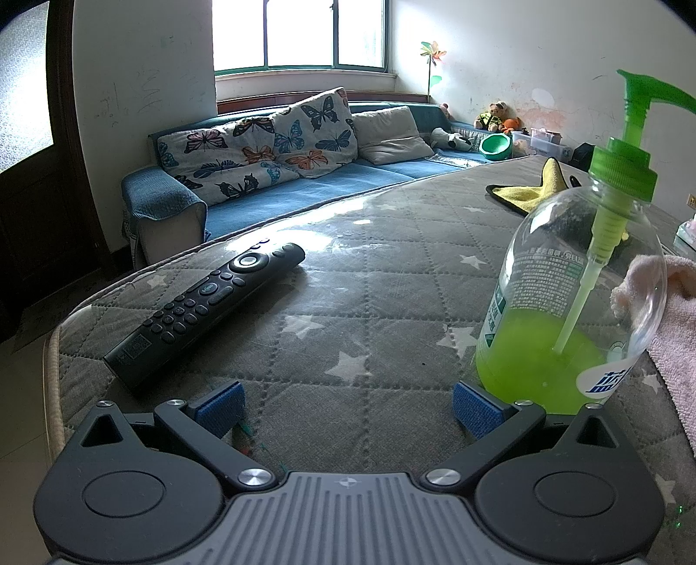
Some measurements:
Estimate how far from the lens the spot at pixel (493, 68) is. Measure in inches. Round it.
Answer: 79
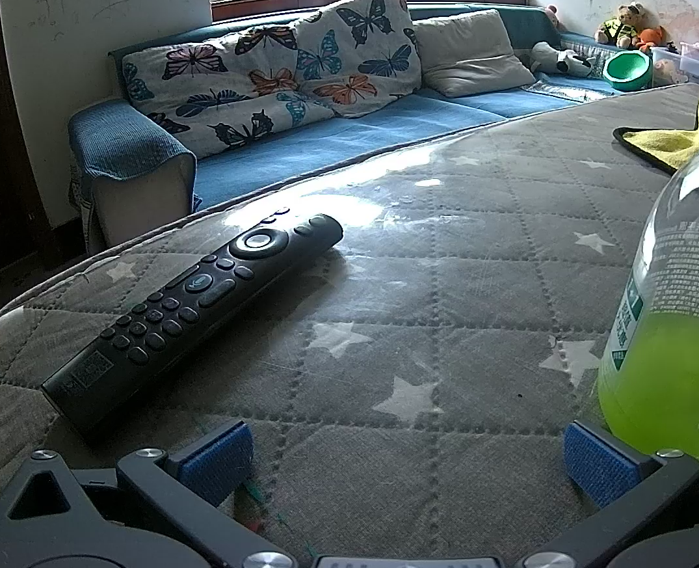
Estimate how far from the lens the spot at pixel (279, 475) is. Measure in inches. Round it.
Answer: 6
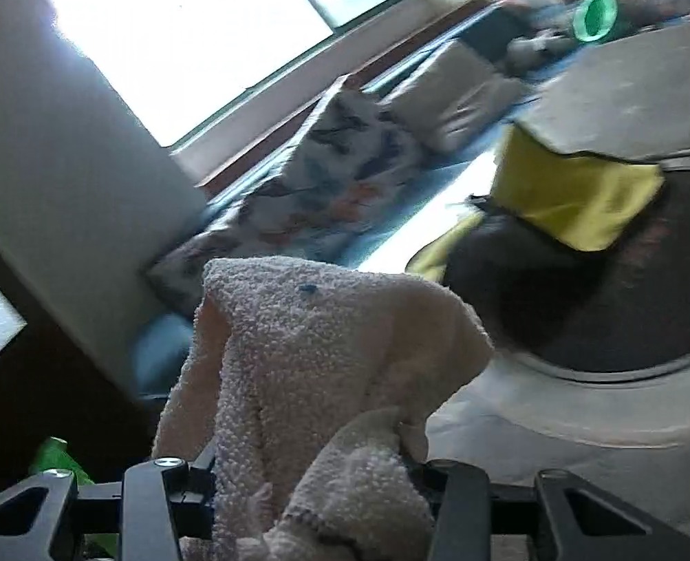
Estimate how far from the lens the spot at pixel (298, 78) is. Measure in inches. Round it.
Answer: 106
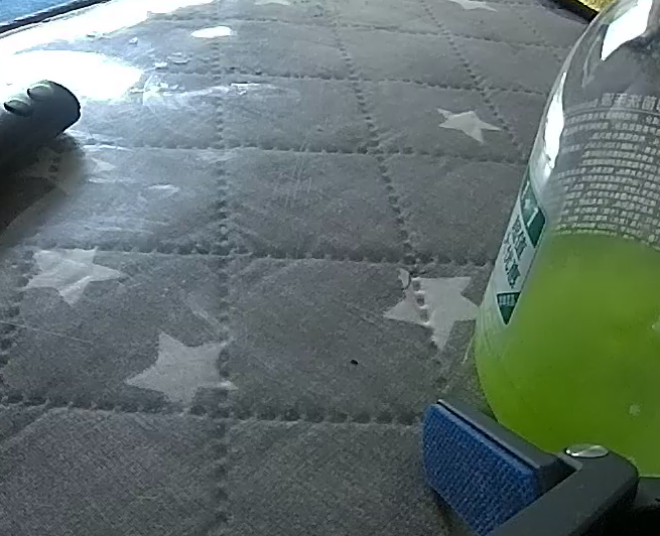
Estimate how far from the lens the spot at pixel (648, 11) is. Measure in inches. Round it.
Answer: 5
